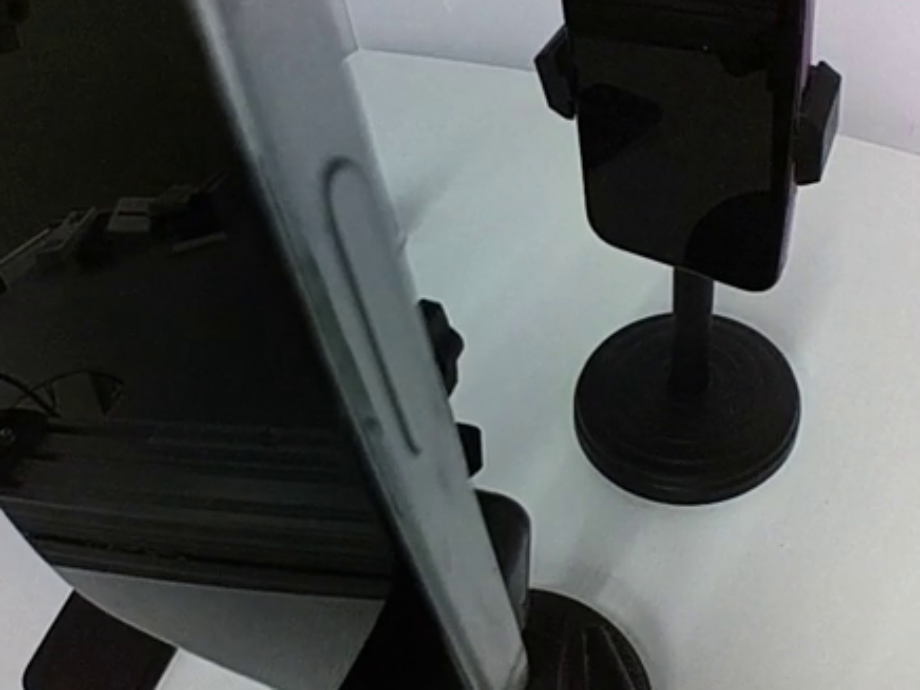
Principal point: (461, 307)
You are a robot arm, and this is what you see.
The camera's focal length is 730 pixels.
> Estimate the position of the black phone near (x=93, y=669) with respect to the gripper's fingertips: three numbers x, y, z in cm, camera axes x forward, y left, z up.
19.0, 17.3, -11.9
